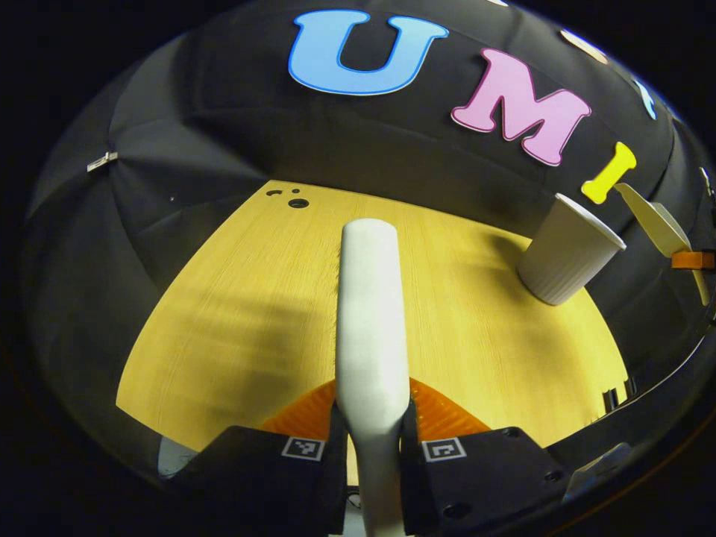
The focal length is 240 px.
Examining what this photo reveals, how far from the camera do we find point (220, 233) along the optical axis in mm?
448

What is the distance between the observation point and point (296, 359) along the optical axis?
280 millimetres

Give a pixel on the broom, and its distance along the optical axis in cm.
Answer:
(370,314), 12.0 cm

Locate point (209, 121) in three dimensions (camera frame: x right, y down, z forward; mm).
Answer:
(-444, -491, 464)

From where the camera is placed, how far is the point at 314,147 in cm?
55.5

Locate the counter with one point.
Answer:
[252, 314]

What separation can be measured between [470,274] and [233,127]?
763mm

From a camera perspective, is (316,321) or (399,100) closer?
(316,321)

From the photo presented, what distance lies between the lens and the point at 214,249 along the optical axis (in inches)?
16.00

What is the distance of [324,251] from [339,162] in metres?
0.32

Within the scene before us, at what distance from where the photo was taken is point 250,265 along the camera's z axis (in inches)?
15.52

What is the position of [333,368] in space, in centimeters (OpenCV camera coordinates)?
(-3.2, 14.3, 27.8)

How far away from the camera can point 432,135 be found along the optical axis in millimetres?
487

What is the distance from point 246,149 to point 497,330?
798 mm

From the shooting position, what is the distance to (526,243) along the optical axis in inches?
25.66

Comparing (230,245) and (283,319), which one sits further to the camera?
(230,245)

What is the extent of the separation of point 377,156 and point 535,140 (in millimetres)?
452

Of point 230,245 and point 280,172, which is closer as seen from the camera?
point 230,245

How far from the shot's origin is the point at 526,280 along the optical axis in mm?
472
